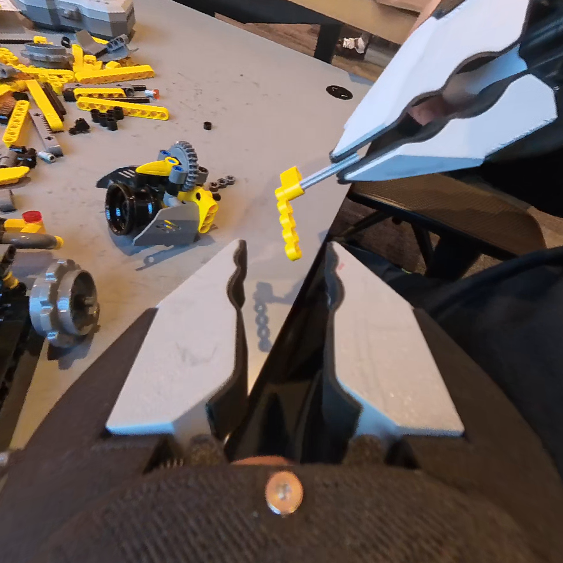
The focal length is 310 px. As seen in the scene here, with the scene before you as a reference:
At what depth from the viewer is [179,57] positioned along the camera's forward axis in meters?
0.357

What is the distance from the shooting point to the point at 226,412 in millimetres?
72

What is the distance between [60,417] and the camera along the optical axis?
2.61 inches

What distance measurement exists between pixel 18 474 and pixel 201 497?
0.114 feet

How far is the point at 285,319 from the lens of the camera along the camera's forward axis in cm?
19.0

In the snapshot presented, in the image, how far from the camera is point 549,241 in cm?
145.7

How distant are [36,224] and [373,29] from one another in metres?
0.439

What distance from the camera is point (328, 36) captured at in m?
1.041

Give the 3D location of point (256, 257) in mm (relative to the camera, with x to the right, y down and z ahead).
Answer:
(-17, -17, 212)

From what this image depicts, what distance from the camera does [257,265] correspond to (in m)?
0.208

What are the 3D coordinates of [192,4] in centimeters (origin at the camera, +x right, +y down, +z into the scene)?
(-14.6, -45.6, 50.4)

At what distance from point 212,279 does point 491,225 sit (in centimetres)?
35.8

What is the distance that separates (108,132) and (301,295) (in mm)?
207

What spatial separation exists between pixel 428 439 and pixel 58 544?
62 mm

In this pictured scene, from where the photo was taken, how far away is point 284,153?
0.948 feet

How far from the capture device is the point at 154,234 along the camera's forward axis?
17.9 centimetres

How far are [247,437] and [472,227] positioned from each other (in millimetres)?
317

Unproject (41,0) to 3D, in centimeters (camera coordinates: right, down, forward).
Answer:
(-23.7, -27.8, 30.6)
